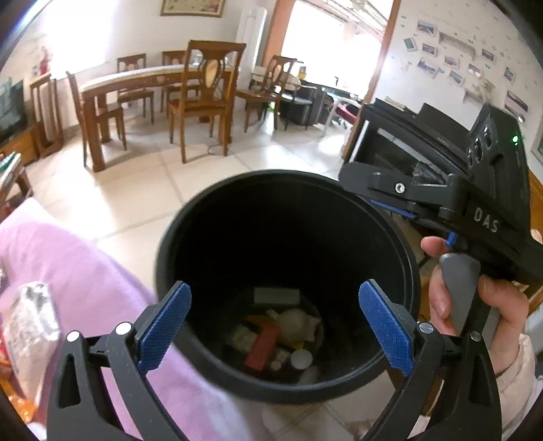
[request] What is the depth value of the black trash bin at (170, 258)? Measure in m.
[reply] 0.164 m.
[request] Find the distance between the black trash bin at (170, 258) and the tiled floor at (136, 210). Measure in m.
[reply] 1.162 m.
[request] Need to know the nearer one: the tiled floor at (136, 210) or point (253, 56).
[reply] The tiled floor at (136, 210).
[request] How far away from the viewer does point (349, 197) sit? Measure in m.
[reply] 0.256 m.
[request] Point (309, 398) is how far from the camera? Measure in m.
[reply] 0.098 m.
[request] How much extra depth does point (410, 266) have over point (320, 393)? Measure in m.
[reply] 0.083 m.
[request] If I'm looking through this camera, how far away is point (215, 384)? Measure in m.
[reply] 0.100 m.
